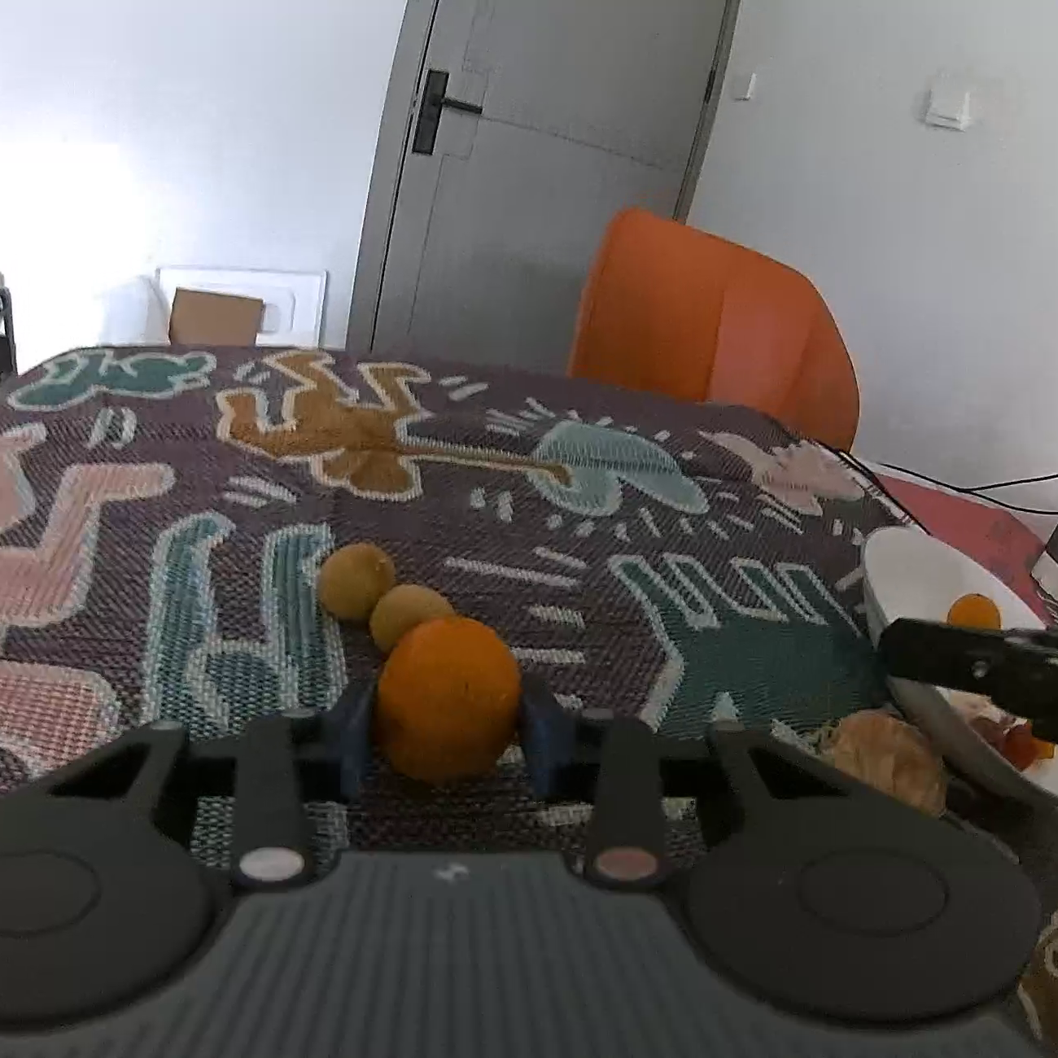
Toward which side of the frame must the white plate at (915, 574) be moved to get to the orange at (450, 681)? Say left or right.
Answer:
left
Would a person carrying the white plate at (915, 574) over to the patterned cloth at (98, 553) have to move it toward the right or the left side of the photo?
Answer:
left
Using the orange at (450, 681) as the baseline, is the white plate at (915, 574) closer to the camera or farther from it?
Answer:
farther
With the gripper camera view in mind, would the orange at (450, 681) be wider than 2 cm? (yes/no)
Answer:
Yes.
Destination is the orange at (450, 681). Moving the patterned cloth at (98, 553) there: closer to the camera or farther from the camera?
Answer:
closer
